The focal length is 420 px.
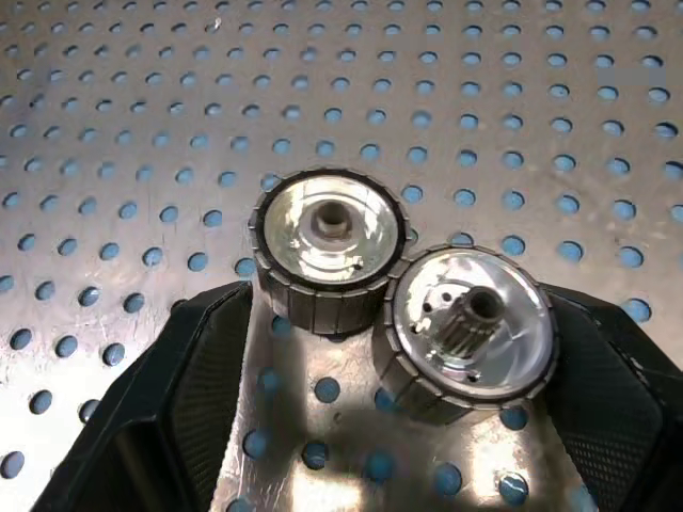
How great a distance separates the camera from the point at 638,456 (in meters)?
0.062

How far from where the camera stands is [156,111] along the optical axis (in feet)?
0.506

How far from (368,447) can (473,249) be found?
5.2cm

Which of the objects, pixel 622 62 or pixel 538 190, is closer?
pixel 538 190

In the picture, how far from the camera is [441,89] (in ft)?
0.483

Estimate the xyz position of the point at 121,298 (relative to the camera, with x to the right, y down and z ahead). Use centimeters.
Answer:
(-6.1, 1.1, 12.1)

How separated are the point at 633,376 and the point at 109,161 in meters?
0.156

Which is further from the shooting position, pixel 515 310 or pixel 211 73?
pixel 211 73

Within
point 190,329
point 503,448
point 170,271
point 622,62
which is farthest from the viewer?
point 622,62

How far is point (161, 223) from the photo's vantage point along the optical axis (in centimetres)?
13.1

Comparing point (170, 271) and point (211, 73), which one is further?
point (211, 73)

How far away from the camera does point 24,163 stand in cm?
14.8

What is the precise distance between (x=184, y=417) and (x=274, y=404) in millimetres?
44

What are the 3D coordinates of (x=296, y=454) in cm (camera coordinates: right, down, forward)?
(-0.9, 4.6, 9.9)

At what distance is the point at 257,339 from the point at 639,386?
8.3 centimetres

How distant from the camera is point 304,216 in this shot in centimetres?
9.9

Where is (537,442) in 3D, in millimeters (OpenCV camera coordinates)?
(46, 42, 96)

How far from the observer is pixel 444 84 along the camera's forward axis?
148mm

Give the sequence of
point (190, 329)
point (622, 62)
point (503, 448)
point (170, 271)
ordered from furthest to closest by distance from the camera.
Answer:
point (622, 62), point (170, 271), point (503, 448), point (190, 329)

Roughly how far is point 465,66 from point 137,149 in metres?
0.120

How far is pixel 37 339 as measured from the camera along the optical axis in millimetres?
117

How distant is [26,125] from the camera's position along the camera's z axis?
0.157 m

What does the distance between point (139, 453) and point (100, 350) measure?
0.067 metres
